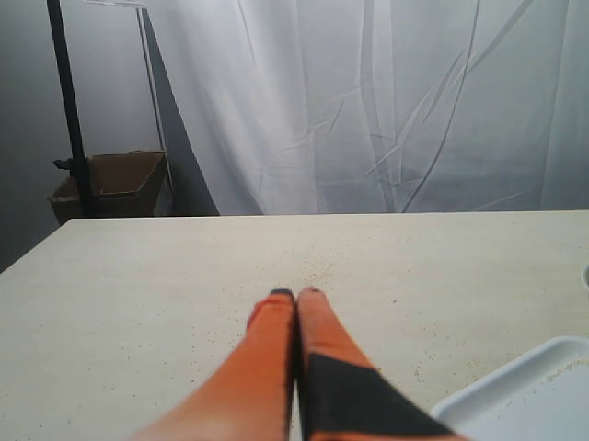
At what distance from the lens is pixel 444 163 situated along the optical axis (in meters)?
0.858

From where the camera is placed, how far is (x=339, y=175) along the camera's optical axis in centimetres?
89.6

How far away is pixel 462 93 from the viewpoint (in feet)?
2.661

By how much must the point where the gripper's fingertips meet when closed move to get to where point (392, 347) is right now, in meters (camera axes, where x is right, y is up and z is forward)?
(0.094, -0.110, 0.316)

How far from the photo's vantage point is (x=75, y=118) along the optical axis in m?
0.868

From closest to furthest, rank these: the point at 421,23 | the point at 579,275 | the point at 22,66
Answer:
the point at 579,275 < the point at 421,23 < the point at 22,66

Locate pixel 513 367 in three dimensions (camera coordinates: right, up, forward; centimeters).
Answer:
(18.6, -14.2, 38.7)

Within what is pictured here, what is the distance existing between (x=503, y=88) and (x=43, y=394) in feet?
2.618

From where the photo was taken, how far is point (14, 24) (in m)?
1.054

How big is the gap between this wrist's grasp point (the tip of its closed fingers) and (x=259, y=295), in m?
0.422

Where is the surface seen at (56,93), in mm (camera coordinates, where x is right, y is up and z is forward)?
(-577, 261, 1117)

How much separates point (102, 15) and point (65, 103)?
0.916 feet

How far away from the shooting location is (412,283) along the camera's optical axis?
0.535 meters

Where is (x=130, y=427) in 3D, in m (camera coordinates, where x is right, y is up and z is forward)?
(-0.132, -0.186, 0.373)

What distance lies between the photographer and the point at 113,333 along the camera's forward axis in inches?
19.02

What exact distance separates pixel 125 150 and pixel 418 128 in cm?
71.9

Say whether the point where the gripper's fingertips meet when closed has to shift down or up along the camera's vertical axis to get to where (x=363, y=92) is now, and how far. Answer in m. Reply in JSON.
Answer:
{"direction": "up", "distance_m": 0.231}

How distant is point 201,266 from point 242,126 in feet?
1.212

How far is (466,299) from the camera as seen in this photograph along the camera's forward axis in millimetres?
501

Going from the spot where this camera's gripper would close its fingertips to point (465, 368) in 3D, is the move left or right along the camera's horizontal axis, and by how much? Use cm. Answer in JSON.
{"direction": "right", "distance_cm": 15.1}

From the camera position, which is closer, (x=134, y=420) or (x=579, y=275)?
(x=134, y=420)

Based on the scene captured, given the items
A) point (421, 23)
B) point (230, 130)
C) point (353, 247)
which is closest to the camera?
point (353, 247)

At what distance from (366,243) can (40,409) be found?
417mm

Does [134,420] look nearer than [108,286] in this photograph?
Yes

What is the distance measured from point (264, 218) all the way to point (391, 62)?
1.183ft

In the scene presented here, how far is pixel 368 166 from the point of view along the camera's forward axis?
2.891ft
